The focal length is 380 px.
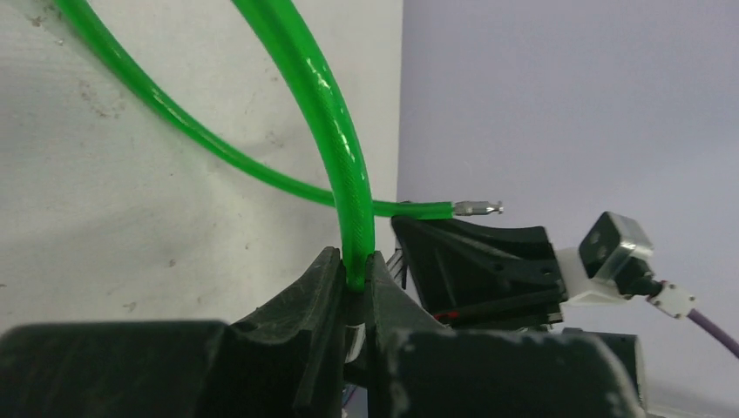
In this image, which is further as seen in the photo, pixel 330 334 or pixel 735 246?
pixel 735 246

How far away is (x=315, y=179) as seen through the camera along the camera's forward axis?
426mm

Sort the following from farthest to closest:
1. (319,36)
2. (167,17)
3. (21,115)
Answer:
1. (319,36)
2. (167,17)
3. (21,115)

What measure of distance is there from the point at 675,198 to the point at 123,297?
2.376 feet

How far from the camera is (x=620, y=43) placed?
1.793ft

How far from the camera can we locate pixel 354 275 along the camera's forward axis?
0.129 meters

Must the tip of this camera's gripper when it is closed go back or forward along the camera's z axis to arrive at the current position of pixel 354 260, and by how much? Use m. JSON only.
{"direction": "back", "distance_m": 0.023}

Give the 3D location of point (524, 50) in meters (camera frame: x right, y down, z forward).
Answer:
(0.250, -0.261, 0.597)

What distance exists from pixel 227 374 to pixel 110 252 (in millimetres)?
231

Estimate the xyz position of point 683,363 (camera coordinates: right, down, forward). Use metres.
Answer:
(0.582, 0.276, 0.685)

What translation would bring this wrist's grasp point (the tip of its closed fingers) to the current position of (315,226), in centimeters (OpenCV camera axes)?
(-5.5, -0.1, 29.1)

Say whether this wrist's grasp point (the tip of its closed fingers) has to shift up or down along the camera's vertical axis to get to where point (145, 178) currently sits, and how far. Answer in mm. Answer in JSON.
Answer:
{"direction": "up", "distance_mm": 39}

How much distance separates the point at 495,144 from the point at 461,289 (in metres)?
0.447

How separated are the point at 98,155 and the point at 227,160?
8.8 cm

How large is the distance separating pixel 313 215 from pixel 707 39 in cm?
58.3

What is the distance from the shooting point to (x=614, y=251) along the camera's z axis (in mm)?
254

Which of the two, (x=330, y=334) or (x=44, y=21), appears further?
(x=44, y=21)

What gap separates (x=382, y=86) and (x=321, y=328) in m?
0.534

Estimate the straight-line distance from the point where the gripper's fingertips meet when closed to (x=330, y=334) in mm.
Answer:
65

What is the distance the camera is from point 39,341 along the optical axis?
33mm

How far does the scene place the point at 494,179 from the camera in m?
0.673

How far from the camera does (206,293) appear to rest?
0.296 meters

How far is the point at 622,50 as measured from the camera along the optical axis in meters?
0.548

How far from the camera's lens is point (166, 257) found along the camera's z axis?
0.257 metres

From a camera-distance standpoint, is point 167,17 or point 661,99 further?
point 661,99

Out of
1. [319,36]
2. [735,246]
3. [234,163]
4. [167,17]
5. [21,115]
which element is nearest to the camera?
[21,115]

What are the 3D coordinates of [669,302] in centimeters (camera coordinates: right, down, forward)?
(20.1, 5.9, 24.7)
